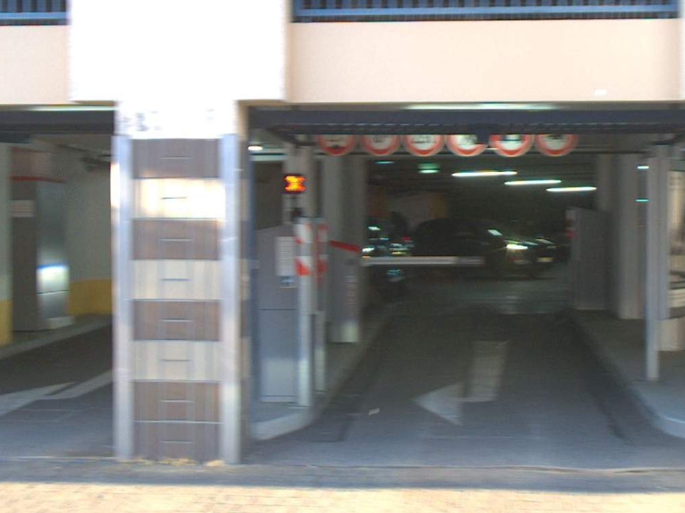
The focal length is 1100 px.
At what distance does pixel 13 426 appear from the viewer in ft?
28.6

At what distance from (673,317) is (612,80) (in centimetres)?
317

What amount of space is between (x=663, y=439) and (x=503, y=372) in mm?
3327

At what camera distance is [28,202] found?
14.4m

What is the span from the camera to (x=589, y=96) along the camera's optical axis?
23.1 ft

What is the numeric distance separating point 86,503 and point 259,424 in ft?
5.82

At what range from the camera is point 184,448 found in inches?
283

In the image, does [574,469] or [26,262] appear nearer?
[574,469]

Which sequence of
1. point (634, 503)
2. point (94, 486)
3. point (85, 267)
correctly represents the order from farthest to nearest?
1. point (85, 267)
2. point (94, 486)
3. point (634, 503)

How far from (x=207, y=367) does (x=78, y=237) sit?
31.5ft

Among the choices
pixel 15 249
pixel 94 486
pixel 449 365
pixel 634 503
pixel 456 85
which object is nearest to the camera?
pixel 634 503

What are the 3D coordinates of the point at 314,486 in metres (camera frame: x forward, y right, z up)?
(6.89, -0.17, -1.37)

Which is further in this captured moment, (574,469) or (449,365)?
(449,365)

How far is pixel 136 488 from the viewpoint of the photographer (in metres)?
6.65

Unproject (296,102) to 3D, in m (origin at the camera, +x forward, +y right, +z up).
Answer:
(7.23, -0.29, 0.97)

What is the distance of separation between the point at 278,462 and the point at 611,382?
4.17 m

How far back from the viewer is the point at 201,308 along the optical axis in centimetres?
719

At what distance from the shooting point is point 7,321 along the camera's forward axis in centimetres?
1298

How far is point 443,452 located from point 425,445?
9.3 inches

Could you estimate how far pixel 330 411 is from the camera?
9041 millimetres

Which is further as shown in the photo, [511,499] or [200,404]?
[200,404]

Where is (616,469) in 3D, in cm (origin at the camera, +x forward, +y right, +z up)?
(700, 176, -131)

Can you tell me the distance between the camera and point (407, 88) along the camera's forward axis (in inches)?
282
